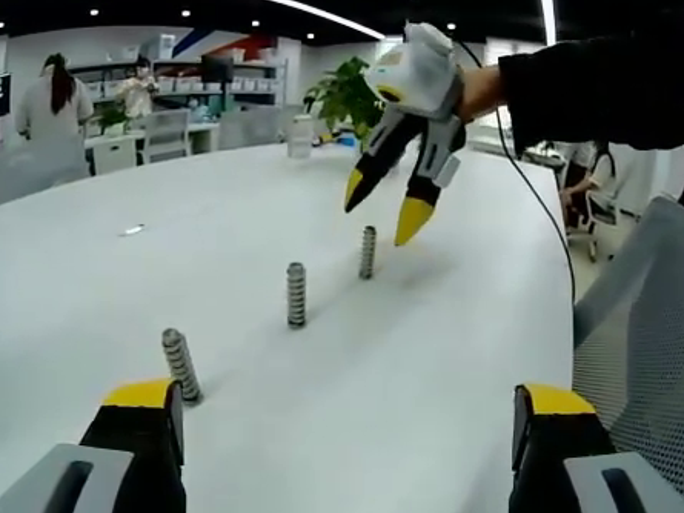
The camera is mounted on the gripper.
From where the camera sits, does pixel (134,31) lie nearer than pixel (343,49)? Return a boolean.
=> True
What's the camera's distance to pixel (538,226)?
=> Approximately 0.57 meters.
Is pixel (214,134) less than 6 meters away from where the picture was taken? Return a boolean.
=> True
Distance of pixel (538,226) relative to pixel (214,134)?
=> The distance is about 3.09 meters.
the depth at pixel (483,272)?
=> Roughly 0.38 meters from the viewpoint.
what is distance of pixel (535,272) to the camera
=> Pixel (535,272) sits about 0.38 meters away.
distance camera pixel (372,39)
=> 5.51 meters from the camera.
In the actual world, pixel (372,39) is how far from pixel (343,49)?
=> About 0.71 meters, straight-line.
